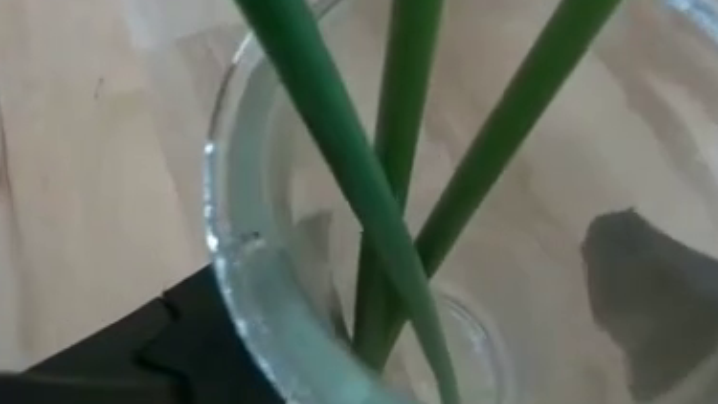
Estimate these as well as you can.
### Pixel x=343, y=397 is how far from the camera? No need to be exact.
about 7 cm

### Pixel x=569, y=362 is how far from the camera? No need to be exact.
about 19 cm

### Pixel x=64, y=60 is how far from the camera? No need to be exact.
about 23 cm

